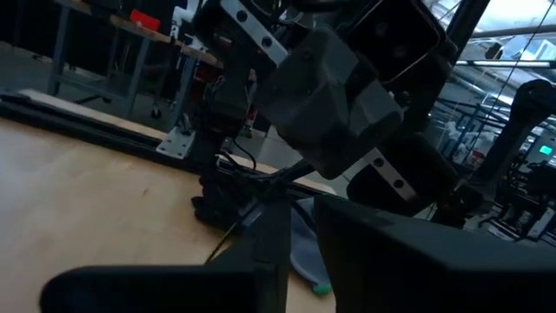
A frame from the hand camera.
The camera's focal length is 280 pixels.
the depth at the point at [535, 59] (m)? I'd estimate 3.81 m.
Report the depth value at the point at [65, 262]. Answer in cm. Looks like 24 cm.
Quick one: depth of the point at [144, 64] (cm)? 239 cm, roughly.
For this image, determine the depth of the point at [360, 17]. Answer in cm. Depth: 19 cm.
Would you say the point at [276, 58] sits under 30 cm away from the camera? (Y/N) Y
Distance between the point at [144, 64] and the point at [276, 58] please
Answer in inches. I'd say 102 in.
